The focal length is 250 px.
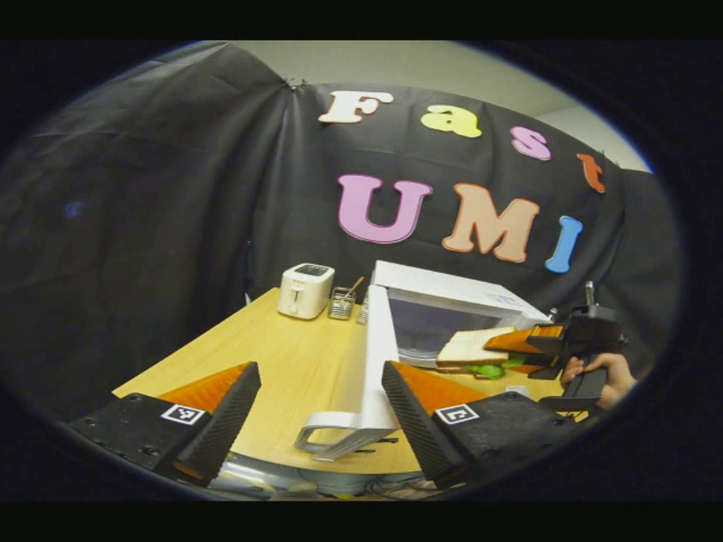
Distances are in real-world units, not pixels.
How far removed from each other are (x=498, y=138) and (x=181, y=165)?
1.11 m

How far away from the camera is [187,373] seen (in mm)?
345

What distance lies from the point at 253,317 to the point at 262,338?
12.8 cm

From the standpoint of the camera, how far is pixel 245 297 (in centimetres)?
91.2

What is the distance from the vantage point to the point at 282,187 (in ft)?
2.68

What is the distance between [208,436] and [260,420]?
1.138ft

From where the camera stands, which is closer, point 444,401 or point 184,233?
point 444,401

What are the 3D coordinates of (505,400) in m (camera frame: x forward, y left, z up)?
(0.076, -0.066, -0.062)

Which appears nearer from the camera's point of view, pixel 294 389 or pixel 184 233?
pixel 294 389

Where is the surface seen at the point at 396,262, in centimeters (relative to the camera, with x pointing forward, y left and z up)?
(82.1, -12.1, 3.4)

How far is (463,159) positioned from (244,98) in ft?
2.65

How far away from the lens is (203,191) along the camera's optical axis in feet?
1.81

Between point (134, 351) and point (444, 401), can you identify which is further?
point (134, 351)

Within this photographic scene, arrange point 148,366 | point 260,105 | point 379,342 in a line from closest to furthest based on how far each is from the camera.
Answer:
point 379,342
point 148,366
point 260,105

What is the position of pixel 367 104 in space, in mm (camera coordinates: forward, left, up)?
(748, -60, 757)

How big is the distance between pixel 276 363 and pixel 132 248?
0.47 meters

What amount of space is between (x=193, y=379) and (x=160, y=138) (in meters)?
0.64

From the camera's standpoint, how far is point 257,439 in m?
0.26

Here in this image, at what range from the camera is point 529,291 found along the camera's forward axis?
76.8 centimetres

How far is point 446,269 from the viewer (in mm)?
803

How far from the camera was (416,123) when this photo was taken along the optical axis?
74.3 cm

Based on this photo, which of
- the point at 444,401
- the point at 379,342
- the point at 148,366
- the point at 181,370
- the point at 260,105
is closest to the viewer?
the point at 444,401

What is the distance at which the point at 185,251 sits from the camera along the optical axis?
545mm
